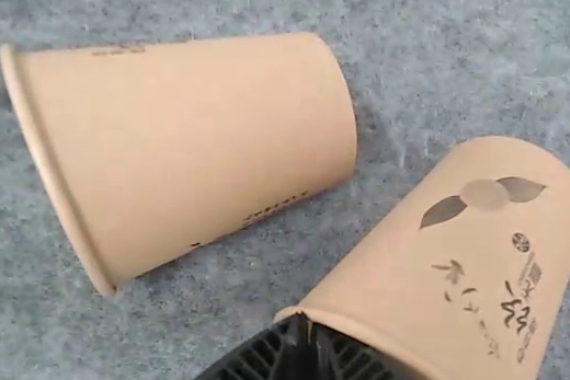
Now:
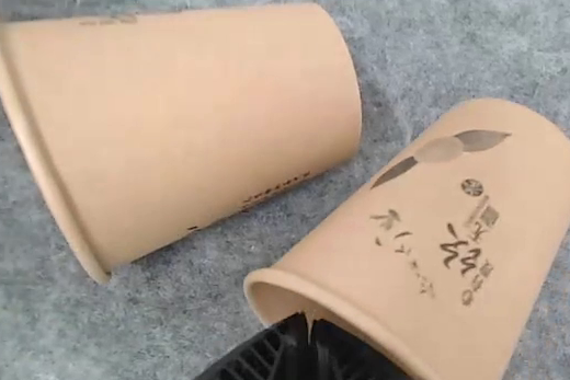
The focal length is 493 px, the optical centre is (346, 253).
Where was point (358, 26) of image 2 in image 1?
[354, 52]
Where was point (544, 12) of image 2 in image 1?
[531, 39]
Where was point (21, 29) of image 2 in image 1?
[37, 58]
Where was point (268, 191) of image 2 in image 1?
[267, 209]
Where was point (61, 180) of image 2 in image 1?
[75, 200]
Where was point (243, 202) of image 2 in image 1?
[244, 220]
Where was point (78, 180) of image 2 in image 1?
[90, 200]
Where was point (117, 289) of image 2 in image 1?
[122, 304]
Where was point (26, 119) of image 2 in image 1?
[43, 144]
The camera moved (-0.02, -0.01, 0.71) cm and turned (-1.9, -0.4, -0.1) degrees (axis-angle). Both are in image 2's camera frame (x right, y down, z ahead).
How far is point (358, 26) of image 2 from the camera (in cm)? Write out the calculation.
Same point in image 1: (354, 52)
Lens distortion: small
With the camera's turn undone = (354, 52) rotated by (1.9, 0.4, 0.1) degrees = (358, 33)
Parallax in y = 33 - 26 = 7 px, too small to triangulate
Depth ≈ 21.0 cm
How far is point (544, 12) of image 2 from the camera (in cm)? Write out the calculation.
Same point in image 1: (531, 39)
Lens distortion: small
With the camera's turn undone = (531, 39) rotated by (1.9, 0.4, 0.1) degrees = (538, 19)
Parallax in y = 19 - 12 = 7 px, too small to triangulate
Depth ≈ 22.3 cm
